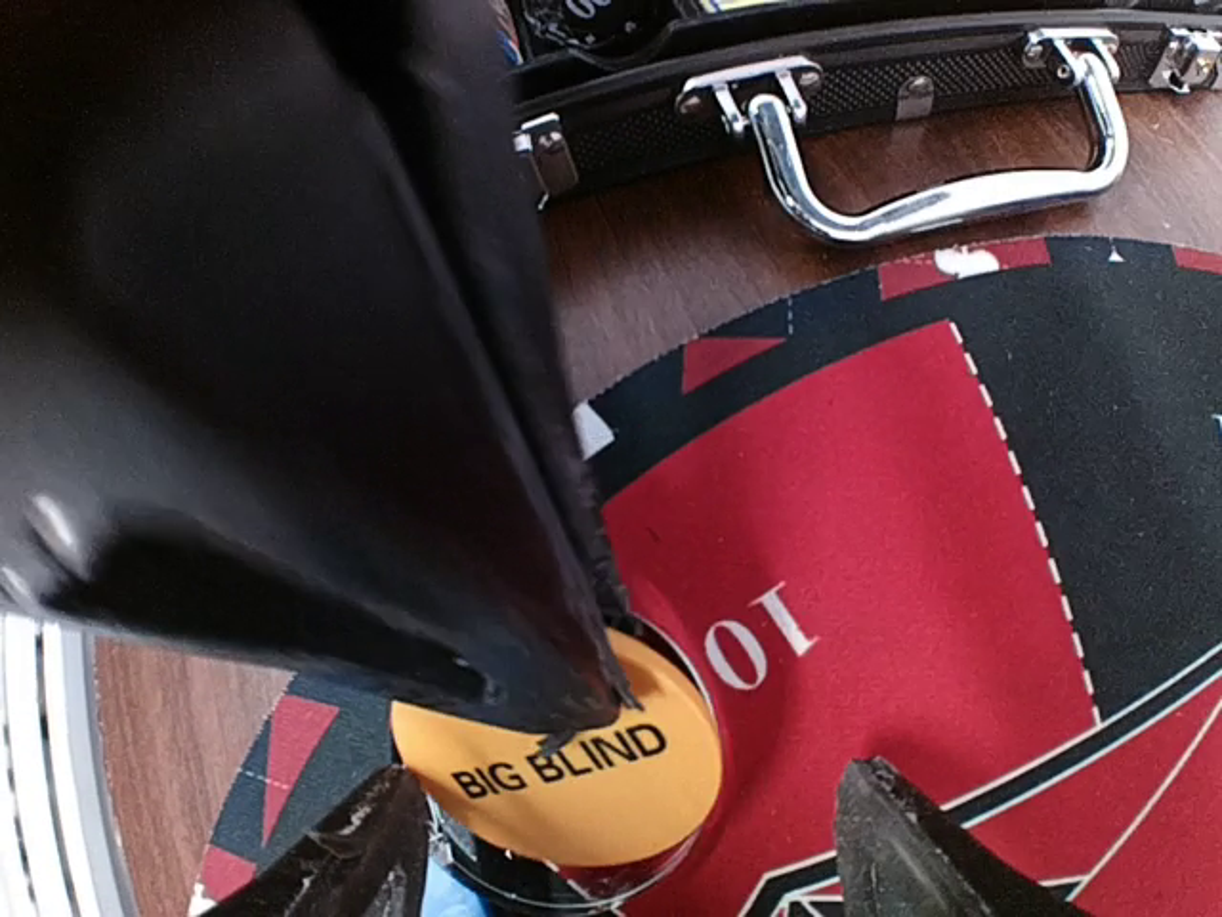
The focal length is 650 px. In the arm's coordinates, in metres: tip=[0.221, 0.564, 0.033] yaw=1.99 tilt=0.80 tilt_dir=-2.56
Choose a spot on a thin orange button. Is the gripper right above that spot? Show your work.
Thin orange button: pixel (631, 788)
Spot straight below the gripper: (628, 802)
Offset right in the picture ≈ 0.003 m
Offset up in the picture ≈ 0.004 m
Picture right, in the arm's axes = (cos(yaw), sin(yaw)) = (cos(1.99), sin(1.99)) = (-0.407, 0.913)
Picture up, in the arm's axes = (-sin(yaw), cos(yaw)) = (-0.913, -0.407)
Move = offset right * picture right + offset up * picture up = 0.003 * (-0.407, 0.913) + 0.004 * (-0.913, -0.407) = (-0.005, 0.001) m
Target = tip + move = (0.221, 0.564) + (-0.005, 0.001) = (0.216, 0.565) m
Length of the move = sqrt((-0.005)^2 + 0.001^2) = 0.005 m
Lined up (within 0.02 m)? 0.005 < 0.02, so yes
